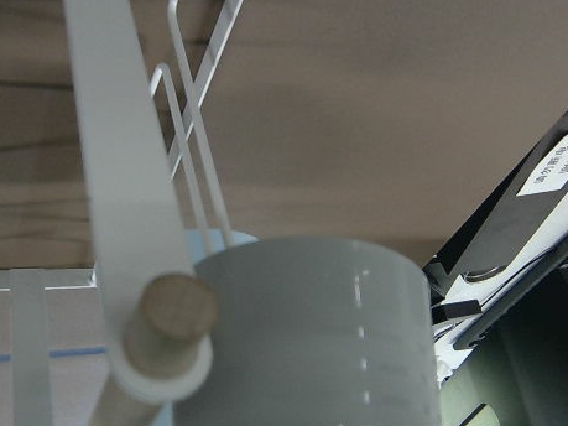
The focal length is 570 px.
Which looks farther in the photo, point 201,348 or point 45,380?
point 45,380

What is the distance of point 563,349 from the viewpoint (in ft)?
1.67

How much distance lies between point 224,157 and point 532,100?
0.20 metres

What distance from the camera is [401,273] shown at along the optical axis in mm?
143

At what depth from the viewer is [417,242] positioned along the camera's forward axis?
1.540ft

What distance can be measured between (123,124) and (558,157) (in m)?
0.45

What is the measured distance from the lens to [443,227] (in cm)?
46.3

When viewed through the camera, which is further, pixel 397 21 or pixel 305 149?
pixel 305 149

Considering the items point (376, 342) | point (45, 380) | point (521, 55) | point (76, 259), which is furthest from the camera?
point (76, 259)

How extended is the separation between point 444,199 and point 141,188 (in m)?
0.34

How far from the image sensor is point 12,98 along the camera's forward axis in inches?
9.82

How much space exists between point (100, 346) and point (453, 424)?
1.454 feet

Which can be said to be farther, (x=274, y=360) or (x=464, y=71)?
(x=464, y=71)

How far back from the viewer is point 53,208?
1.029 feet

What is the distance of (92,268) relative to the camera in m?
0.37

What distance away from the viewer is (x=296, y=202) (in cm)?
37.9

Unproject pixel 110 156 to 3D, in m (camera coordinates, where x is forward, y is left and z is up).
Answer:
(0.132, 0.041, 0.013)

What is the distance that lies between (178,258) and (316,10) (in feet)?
0.59

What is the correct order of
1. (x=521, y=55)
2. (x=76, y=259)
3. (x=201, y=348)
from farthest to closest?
(x=76, y=259) > (x=521, y=55) > (x=201, y=348)

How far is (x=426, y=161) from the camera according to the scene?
0.39 metres

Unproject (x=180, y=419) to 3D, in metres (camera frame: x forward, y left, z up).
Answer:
(0.136, 0.025, -0.049)

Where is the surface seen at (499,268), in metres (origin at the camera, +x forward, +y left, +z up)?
(0.686, -0.251, -0.064)
